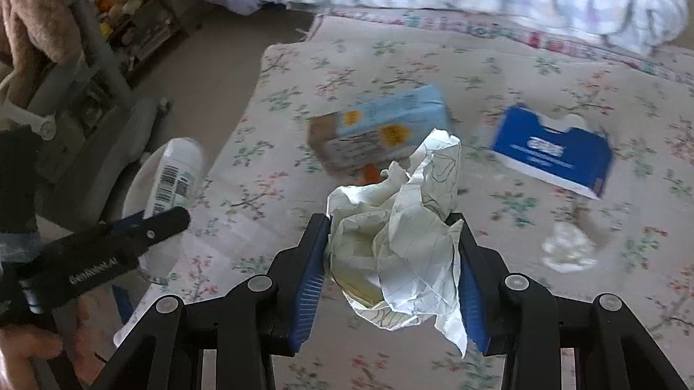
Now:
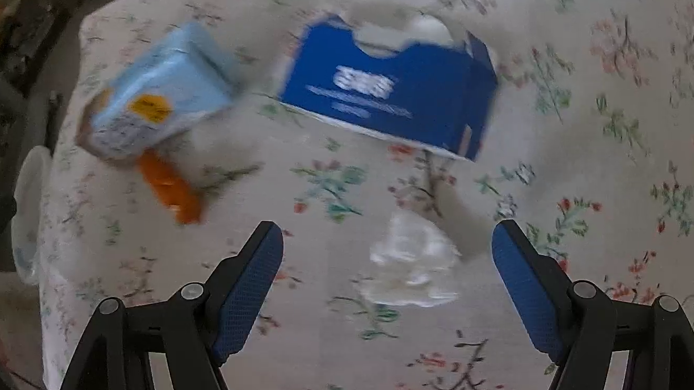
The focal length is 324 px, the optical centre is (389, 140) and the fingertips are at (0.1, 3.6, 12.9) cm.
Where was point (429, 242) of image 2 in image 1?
[579, 238]
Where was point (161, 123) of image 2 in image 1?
[391, 147]
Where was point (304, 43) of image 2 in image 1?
[504, 118]
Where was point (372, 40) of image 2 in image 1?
[546, 123]
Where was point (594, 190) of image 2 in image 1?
[663, 224]
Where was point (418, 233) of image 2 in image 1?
[572, 233]
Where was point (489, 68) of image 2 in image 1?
[608, 148]
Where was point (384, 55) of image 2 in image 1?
[555, 133]
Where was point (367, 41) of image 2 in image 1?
[544, 124]
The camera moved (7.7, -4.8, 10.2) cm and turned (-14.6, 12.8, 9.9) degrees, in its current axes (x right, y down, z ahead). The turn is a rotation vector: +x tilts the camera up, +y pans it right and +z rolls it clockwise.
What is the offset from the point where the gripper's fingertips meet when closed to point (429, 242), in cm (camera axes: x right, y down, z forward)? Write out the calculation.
Match in image 1: (579, 238)
Lens distortion: too large to triangulate
Estimated depth ≈ 13.2 cm
Right of the camera ≈ 1.7 cm
Down from the camera ≈ 4.3 cm
From the fingertips = (right, down, depth) - fingertips = (1.7, 4.3, 13.2) - (0.1, 3.6, 12.9) = (1.6, 0.7, 0.3) cm
If I closed now, would that point be between the fingertips? yes
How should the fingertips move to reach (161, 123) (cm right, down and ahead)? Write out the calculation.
Match in image 1: (391, 147)
Lens distortion: too large to triangulate
Estimated depth ≈ 16.2 cm
Right of the camera ≈ -13.9 cm
Down from the camera ≈ -1.1 cm
From the fingertips = (right, down, depth) - fingertips = (-13.9, -1.1, 16.2) - (0.1, 3.6, 12.9) = (-14.0, -4.7, 3.3) cm
If I closed now, would that point be between the fingertips? no
